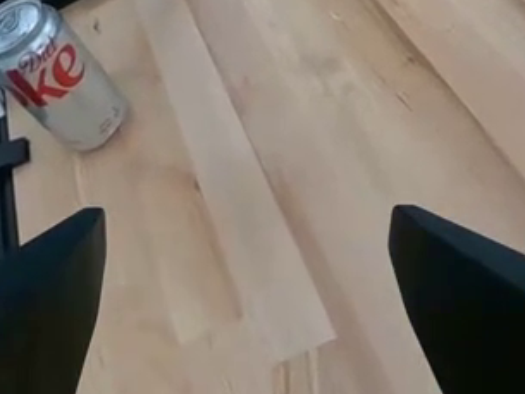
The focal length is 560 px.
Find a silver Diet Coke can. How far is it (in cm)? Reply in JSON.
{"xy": [43, 66], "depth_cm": 38.2}
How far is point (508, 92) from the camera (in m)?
0.359
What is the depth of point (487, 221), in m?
0.320
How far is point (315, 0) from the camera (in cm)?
46.2
